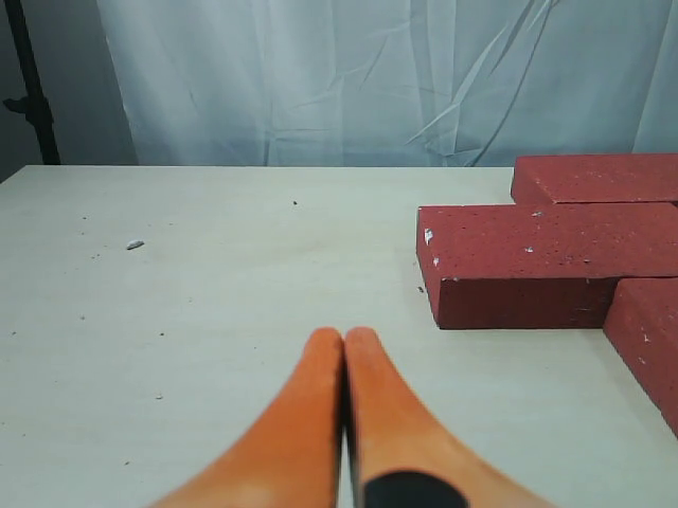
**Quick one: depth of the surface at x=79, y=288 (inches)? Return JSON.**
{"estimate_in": 18.2}

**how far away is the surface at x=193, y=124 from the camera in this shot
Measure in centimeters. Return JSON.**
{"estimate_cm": 71.8}

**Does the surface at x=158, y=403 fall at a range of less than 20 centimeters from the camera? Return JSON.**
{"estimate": false}

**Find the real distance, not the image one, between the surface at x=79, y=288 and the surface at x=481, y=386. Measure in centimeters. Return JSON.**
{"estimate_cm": 34.6}

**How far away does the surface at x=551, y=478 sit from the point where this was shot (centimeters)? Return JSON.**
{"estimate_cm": 30.1}

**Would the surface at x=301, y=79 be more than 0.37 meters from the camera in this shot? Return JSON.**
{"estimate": true}

